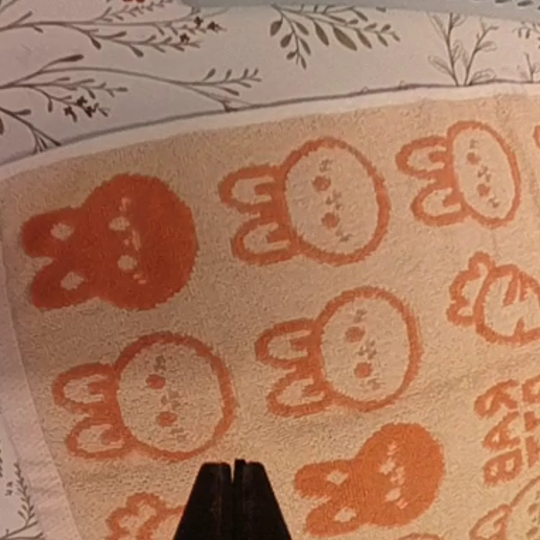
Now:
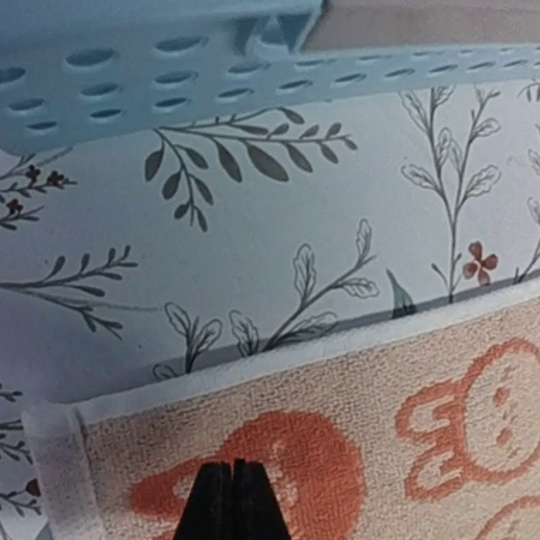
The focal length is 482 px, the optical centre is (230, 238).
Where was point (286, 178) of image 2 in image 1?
[355, 49]
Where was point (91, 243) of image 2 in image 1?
[233, 64]
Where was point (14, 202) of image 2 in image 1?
[184, 35]
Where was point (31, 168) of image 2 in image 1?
[197, 18]
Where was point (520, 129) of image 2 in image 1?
[512, 52]
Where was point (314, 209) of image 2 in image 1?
[372, 69]
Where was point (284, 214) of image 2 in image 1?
[353, 68]
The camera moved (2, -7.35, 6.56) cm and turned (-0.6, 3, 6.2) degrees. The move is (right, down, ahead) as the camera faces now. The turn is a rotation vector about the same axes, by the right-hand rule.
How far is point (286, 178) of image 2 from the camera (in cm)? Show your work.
In image 1: (355, 49)
Lens distortion: too large to triangulate
Estimated depth: about 13.1 cm
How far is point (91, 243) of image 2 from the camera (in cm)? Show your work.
In image 1: (233, 64)
Lens distortion: too large to triangulate
Estimated depth: about 12.2 cm
